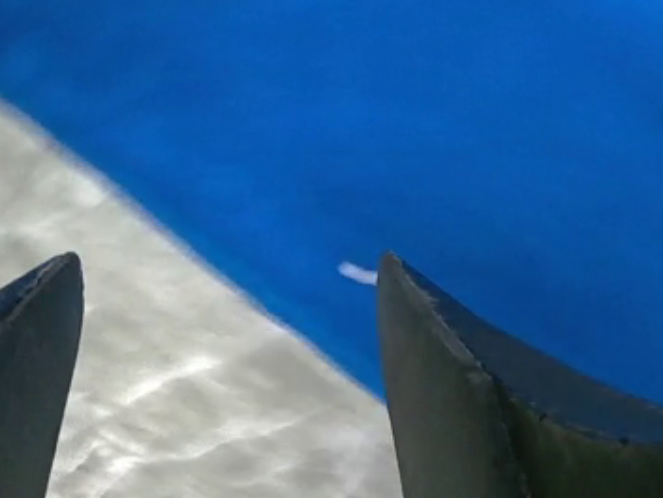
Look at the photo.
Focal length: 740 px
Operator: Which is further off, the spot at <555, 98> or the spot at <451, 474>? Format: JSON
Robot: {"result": "spot at <555, 98>"}
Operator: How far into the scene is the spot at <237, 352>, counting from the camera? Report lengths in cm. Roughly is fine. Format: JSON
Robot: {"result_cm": 26}
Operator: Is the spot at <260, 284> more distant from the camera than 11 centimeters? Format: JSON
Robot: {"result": true}
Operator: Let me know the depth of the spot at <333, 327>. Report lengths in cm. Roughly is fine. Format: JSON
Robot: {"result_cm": 25}
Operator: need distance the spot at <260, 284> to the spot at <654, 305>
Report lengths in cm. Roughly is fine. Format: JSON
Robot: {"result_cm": 12}
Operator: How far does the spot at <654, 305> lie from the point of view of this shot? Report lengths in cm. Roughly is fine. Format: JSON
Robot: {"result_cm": 24}
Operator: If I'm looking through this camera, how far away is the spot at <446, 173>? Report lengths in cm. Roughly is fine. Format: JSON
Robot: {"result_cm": 24}
